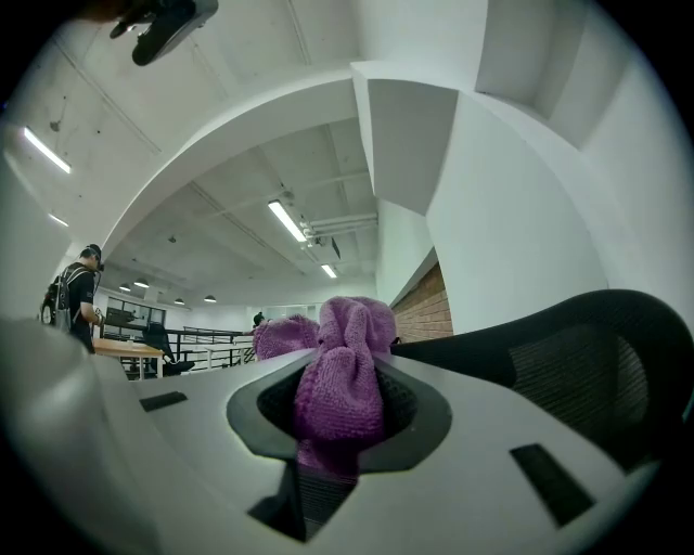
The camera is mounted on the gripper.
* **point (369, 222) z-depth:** 8.9 ft.
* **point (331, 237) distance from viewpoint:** 11.1 ft.
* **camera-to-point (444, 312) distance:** 2.9 ft.
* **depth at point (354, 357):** 0.3 ft.
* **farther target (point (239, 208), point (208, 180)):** Point (239, 208).
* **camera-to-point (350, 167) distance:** 6.6 ft.
